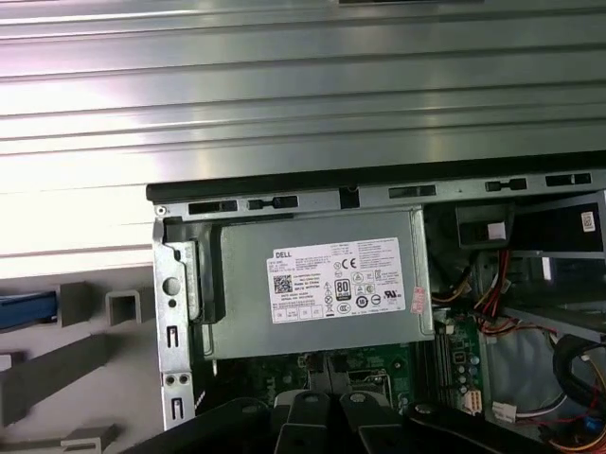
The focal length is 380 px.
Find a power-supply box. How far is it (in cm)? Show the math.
Pixel: (322, 285)
Endpoints: (225, 291), (425, 274)
Size in the image = sqrt((425 - 225)^2 + (291 - 274)^2) = 201 px
Real size ≈ 11.6 cm
Depth = focal length * real size / size in the image = 380 * 11.6 / 201 = 21.9 cm
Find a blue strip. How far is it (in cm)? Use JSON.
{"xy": [27, 310], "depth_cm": 29.2}
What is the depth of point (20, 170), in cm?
37.4
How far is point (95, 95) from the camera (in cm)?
37.9
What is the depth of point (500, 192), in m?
0.21
